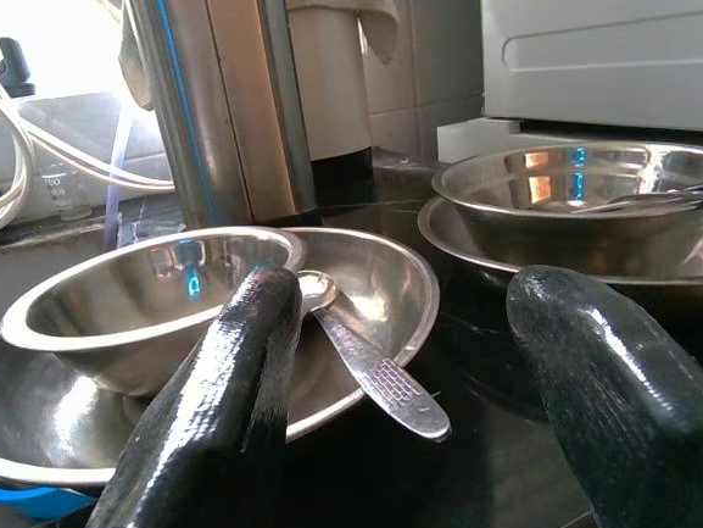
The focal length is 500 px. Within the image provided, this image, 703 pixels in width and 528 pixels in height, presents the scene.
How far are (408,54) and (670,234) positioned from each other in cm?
54.8

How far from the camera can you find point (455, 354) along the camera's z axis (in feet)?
0.670

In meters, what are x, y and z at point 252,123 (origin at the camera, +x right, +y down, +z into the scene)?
(-0.073, -0.103, 0.351)

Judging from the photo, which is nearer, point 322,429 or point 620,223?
point 322,429

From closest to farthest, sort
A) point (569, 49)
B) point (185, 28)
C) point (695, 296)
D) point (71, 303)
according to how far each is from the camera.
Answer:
point (695, 296) → point (71, 303) → point (185, 28) → point (569, 49)

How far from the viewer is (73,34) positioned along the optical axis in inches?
19.76

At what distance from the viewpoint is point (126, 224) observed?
0.436m

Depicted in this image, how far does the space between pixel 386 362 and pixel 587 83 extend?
389mm

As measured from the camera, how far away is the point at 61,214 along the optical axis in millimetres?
500

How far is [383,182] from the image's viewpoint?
48.7 centimetres

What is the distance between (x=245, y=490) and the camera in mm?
62

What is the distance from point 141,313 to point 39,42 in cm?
44.2

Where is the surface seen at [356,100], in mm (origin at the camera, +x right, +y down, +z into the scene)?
(5, -172, 504)

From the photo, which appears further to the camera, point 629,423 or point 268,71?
point 268,71

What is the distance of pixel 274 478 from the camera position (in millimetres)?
72

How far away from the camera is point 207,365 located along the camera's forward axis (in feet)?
0.216

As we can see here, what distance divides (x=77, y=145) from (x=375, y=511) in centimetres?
52.6

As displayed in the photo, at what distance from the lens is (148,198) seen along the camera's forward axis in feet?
1.686

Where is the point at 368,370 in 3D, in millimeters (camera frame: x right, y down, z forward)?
(5, 31, 141)

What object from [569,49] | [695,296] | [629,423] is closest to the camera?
[629,423]

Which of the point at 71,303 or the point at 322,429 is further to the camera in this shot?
the point at 71,303

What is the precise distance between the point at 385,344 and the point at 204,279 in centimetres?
10.3

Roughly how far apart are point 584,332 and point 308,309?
14.2 cm
